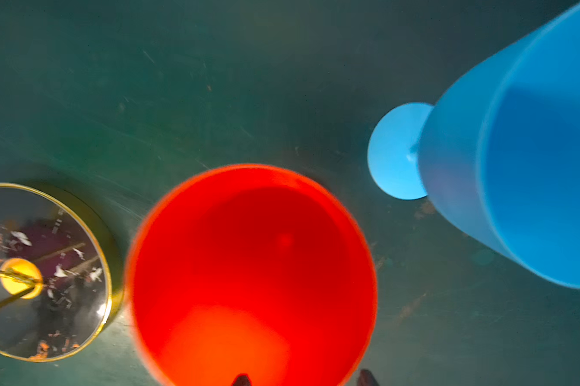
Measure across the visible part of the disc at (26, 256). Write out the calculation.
True size ≈ 15.3 cm
Endpoints: (17, 358), (33, 188)
Size in the image = √((33 - 17)² + (358 - 188)²) = 171 px
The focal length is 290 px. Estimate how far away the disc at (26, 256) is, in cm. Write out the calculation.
Depth = focal length · true size / size in the image = 290 · 15.3 / 171 = 25.9 cm
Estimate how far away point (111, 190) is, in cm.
25.4
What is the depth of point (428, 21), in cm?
22.2
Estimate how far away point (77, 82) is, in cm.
23.5
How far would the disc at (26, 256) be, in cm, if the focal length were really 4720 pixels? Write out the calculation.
Depth = focal length · true size / size in the image = 4720 · 15.3 / 171 = 422.3 cm
